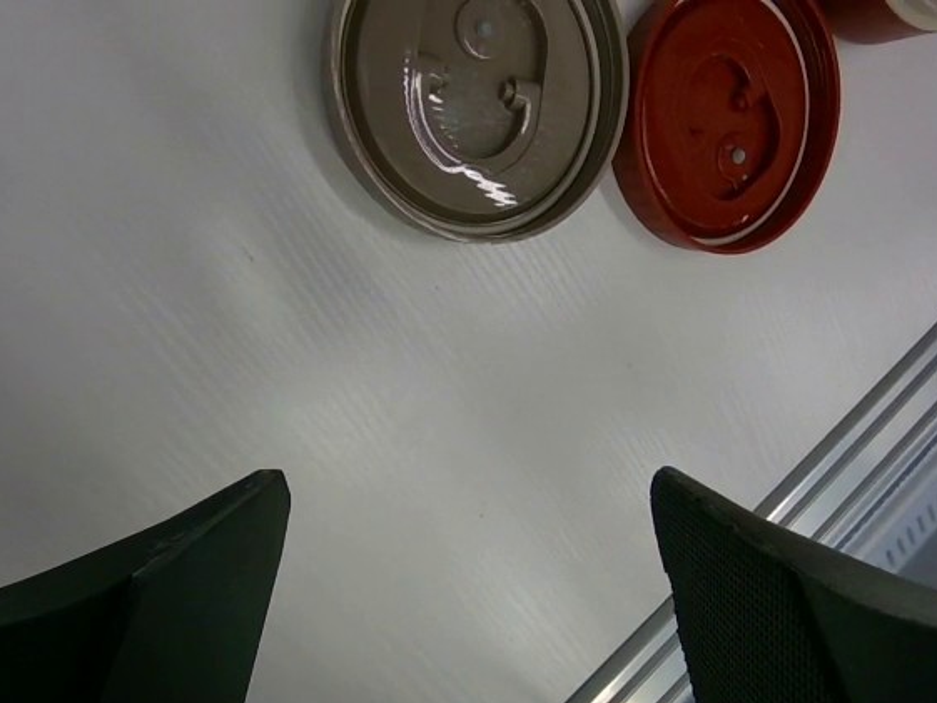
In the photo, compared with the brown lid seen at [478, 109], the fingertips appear lower.
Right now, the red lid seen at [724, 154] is 23 centimeters from the gripper tips.
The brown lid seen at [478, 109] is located 16 centimeters from the end effector's fingertips.
